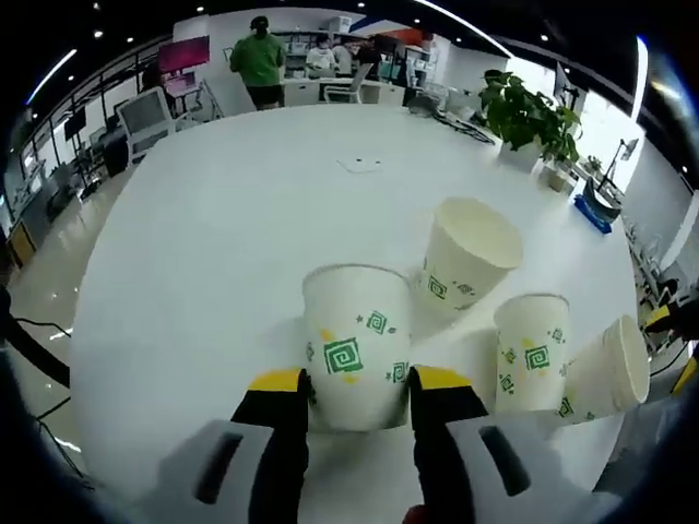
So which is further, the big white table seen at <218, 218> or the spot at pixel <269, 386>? The big white table seen at <218, 218>.
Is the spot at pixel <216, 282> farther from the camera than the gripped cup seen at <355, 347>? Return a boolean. True
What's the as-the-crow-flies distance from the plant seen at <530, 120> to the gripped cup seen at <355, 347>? 73.5 centimeters.
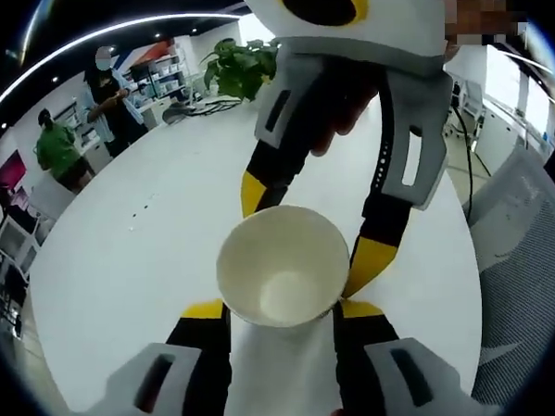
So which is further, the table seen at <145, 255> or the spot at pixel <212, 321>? The table seen at <145, 255>.
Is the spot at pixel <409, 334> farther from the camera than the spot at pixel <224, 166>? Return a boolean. False
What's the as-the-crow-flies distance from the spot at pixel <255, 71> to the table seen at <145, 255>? 61.0 centimeters.
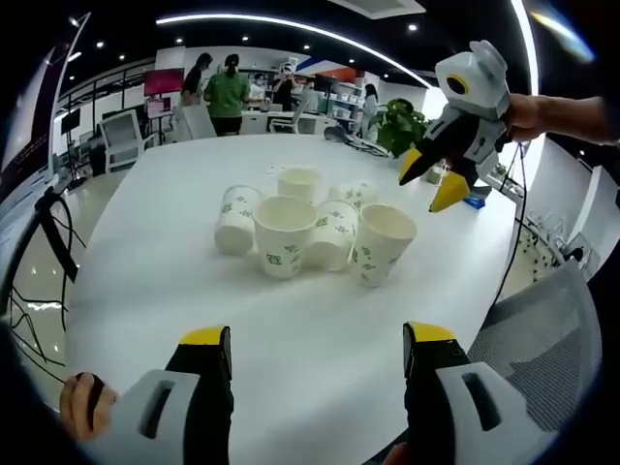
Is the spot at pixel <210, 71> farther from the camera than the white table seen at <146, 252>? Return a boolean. True
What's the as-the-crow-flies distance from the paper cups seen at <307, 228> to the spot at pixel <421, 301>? 18.9 centimeters.
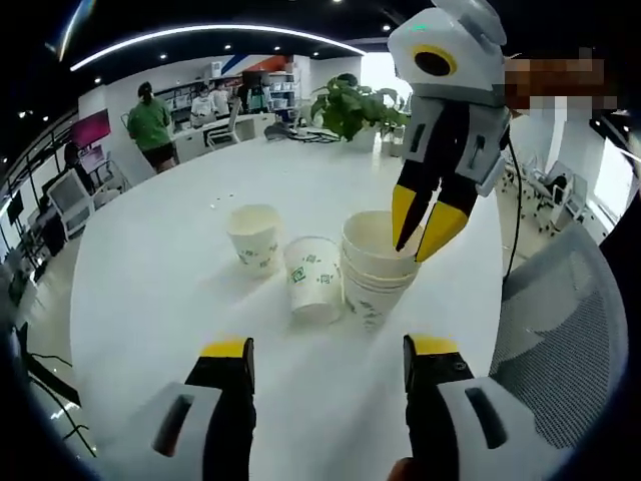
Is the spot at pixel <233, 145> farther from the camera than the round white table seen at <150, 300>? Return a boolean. True
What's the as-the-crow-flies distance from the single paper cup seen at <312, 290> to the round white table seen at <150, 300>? 26.4 centimeters.
